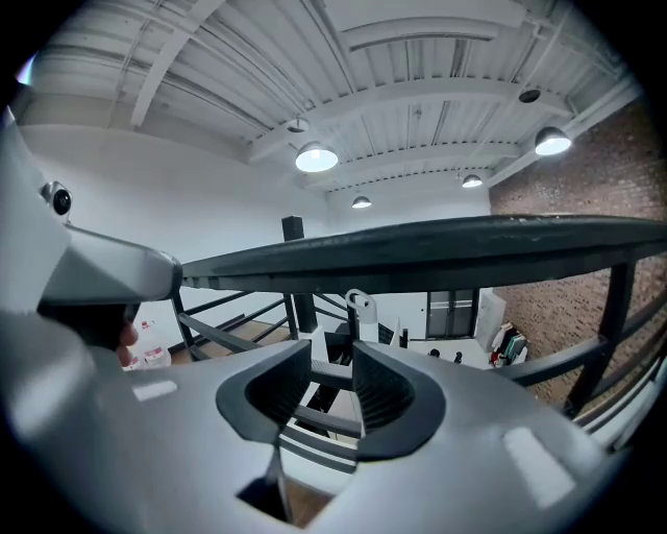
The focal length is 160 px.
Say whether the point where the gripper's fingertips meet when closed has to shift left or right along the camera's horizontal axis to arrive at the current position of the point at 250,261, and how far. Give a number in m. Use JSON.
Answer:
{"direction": "left", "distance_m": 0.125}

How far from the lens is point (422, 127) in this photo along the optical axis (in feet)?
7.258

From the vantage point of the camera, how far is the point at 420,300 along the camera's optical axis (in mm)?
4761

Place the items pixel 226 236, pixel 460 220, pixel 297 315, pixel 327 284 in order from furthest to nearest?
1. pixel 226 236
2. pixel 297 315
3. pixel 327 284
4. pixel 460 220

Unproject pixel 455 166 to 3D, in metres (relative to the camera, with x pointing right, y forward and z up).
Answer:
(3.872, 3.715, 3.069)

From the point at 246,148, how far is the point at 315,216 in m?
2.732

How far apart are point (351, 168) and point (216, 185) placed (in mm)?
3013

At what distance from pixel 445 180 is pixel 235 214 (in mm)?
5985

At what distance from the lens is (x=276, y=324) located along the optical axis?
48.60 inches

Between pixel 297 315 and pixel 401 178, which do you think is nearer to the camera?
pixel 297 315

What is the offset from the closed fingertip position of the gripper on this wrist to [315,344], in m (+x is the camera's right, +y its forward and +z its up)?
(-0.179, 1.452, -0.807)

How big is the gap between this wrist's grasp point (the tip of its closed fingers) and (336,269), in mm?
90

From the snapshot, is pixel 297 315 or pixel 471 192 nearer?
pixel 297 315

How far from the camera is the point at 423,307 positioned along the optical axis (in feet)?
15.605

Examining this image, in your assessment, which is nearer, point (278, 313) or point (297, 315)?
point (297, 315)

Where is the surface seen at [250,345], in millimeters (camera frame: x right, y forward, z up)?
(-207, 345, -207)

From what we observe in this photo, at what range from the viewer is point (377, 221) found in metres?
5.257

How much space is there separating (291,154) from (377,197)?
3311 millimetres

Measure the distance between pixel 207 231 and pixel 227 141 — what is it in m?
1.595

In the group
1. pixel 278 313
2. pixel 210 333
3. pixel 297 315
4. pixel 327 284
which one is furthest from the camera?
pixel 278 313

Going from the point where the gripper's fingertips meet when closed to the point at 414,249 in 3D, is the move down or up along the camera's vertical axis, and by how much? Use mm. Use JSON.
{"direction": "up", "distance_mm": 67}

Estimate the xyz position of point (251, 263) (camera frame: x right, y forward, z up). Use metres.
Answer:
(-0.130, 0.235, 0.001)

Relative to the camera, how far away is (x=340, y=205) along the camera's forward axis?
564.0cm

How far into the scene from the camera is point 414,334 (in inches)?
195.22

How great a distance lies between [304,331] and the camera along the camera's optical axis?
160.1cm

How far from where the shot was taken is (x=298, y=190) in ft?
12.861

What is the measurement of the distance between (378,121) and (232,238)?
3196 mm
